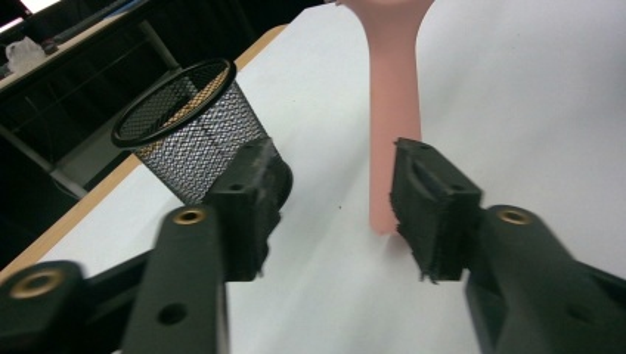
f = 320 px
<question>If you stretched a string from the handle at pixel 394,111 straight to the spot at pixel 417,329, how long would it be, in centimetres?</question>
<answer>10.2 cm</answer>
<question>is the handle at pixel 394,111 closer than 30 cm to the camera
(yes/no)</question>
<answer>yes</answer>
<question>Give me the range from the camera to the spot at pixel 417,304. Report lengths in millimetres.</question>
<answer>157 mm</answer>
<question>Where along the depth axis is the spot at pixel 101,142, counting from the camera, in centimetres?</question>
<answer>154.0 cm</answer>
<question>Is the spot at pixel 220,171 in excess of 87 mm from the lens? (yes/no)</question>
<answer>yes</answer>
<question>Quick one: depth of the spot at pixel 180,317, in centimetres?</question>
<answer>5.4 cm</answer>
